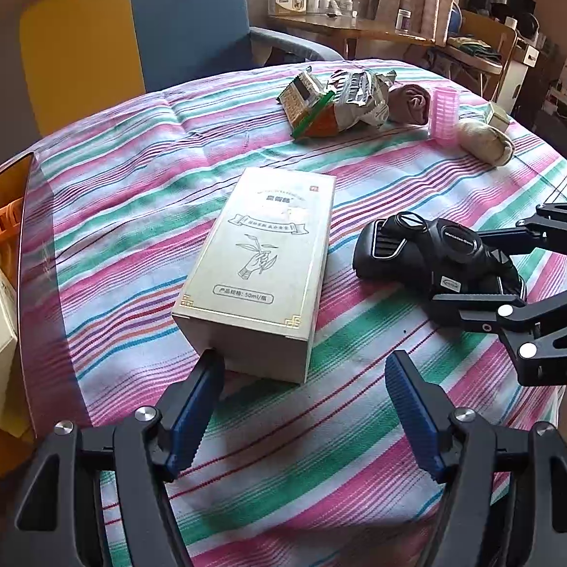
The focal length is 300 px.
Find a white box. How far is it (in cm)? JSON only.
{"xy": [246, 303], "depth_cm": 10.1}
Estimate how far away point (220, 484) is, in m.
0.104
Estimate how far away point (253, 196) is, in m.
0.137
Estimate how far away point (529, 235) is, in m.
0.149
